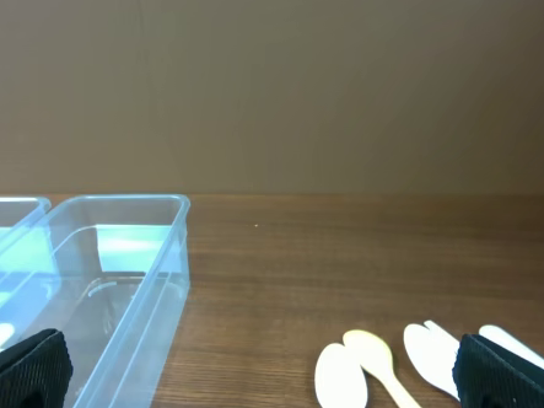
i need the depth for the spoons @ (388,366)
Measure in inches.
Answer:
12.2 inches
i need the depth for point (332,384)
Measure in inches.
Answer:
11.5 inches
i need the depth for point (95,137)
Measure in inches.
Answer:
24.1 inches
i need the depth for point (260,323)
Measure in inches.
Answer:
14.3 inches
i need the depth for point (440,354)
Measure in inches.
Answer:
12.4 inches
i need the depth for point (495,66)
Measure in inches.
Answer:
20.6 inches
